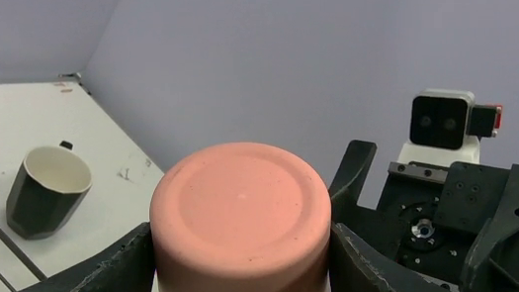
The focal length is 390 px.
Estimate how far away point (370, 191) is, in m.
0.718
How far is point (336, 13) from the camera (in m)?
0.659
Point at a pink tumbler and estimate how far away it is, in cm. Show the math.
Location: (241, 210)
Opposite edges: (158, 283), (325, 283)
Apparent size = 325 − 158 = 167 px
Actual size ≈ 5.8 cm
Depth = focal length × actual size ÷ apparent size = 390 × 5.8 ÷ 167 = 13.5 cm
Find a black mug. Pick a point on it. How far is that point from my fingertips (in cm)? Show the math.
Where the fingertips would meet: at (240, 253), depth ≈ 14.8 cm
Black mug: at (43, 201), depth ≈ 45.9 cm
Forward = object depth − fingertip depth = 45.9 − 14.8 = 31.1 cm
Right of the fingertips ≈ -25.4 cm
Down from the fingertips ≈ -1.0 cm
Straight-line distance = √(forward² + right² + down²) = √(31.1² + (-25.4)² + (-1.0)²) = 40.2 cm
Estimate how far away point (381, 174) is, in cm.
70.2
